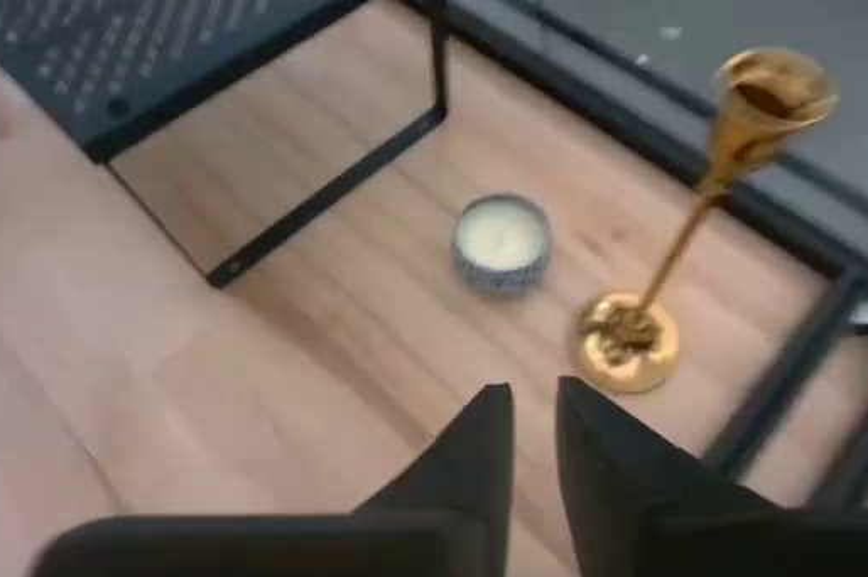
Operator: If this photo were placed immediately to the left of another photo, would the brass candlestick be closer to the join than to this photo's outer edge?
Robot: yes
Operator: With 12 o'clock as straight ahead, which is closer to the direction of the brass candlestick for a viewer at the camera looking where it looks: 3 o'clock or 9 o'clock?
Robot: 3 o'clock
